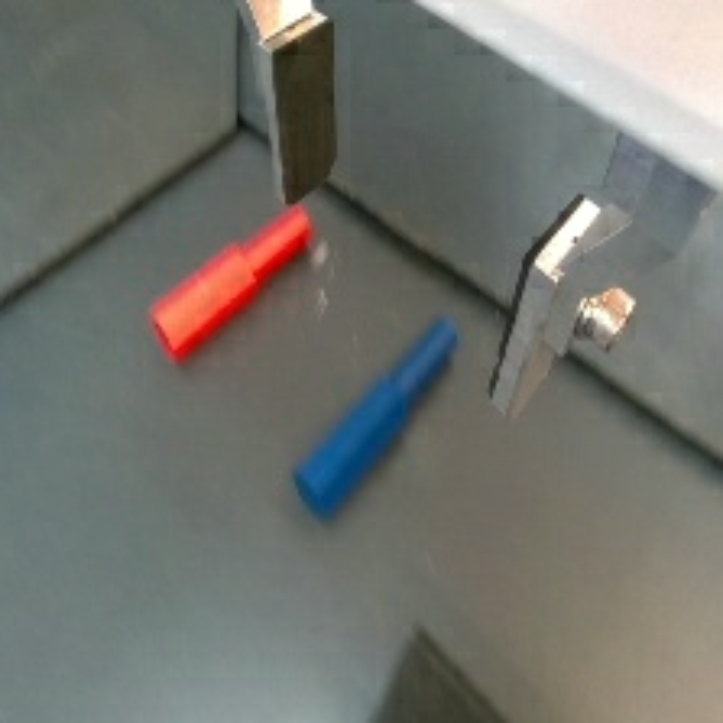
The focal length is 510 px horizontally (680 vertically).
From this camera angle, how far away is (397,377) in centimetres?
24.6

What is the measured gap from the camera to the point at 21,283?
29.9cm

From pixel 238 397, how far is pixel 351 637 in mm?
109

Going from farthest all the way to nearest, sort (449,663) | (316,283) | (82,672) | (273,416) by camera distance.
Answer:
1. (316,283)
2. (273,416)
3. (82,672)
4. (449,663)

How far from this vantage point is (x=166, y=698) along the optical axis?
0.192 meters

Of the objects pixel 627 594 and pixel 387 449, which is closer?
pixel 627 594

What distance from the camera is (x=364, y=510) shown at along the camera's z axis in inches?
9.03

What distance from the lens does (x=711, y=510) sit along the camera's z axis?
0.226 metres

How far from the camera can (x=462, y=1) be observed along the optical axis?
0.262 ft

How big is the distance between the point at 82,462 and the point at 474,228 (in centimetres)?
22.5

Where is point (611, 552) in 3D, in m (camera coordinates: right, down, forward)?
(0.108, 0.062, 0.217)

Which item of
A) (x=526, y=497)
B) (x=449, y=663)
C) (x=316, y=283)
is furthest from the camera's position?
(x=316, y=283)

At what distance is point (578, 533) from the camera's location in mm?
222

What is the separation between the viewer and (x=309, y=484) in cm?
21.3

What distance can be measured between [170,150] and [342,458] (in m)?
0.225

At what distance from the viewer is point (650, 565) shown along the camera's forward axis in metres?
0.214

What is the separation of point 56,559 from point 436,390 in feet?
0.605

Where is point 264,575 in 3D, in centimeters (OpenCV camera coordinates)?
(-4.1, 6.8, 21.5)

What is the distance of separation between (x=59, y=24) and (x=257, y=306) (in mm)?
181

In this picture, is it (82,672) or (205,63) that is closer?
(82,672)

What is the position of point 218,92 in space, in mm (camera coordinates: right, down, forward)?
(-103, -146, 368)

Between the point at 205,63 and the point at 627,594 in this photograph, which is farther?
the point at 205,63

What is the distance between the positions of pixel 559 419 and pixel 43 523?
246 millimetres
